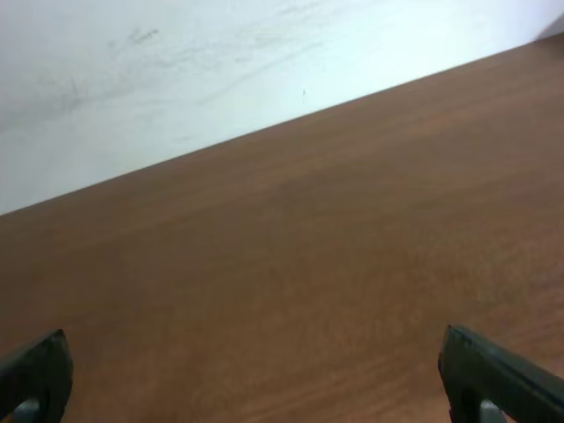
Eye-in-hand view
1. Tell me the distance between the camera and the surface at <357, 337>. Answer in cm. No need to be exact. Digits only.
29
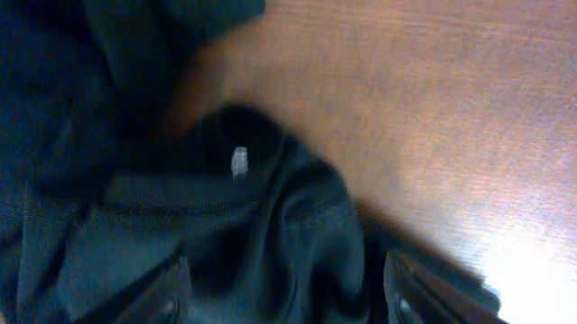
2. Tell me the distance between the camera and the surface at <454, 78>. Answer in cm. No need to be exact. Digits only.
16
